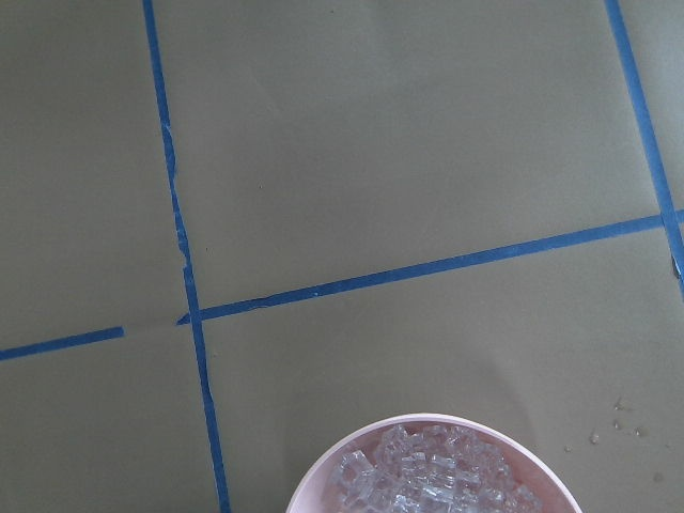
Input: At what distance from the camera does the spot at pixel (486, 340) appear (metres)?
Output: 0.406 m
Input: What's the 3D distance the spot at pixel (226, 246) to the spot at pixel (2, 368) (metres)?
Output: 0.257 m
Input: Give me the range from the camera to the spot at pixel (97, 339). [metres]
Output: 0.465 m
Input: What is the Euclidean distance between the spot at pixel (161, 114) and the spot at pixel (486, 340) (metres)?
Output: 0.360 m
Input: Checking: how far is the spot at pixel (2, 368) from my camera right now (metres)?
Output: 0.480 m
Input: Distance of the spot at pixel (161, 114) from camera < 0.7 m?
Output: yes
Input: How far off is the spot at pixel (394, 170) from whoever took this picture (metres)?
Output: 0.428 m
